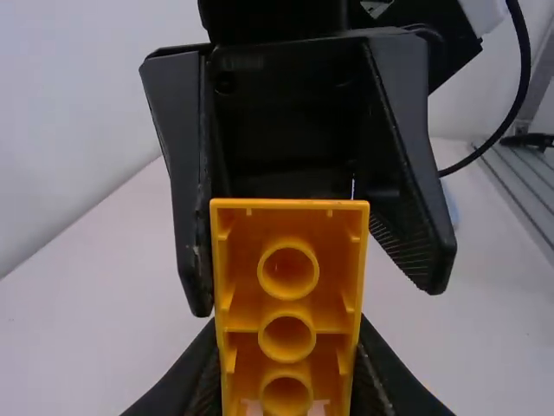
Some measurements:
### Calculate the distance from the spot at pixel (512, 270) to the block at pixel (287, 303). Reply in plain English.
About 48.2 cm, straight-line.

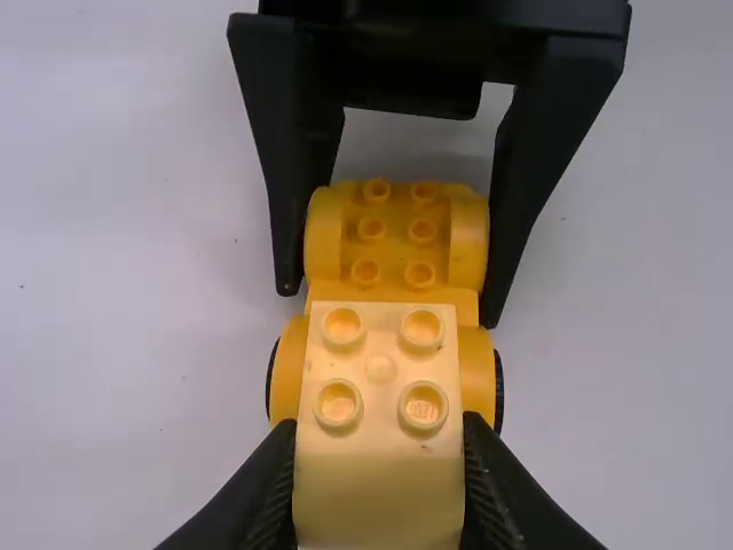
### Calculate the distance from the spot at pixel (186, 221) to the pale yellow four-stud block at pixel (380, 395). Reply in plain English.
About 12.6 cm, straight-line.

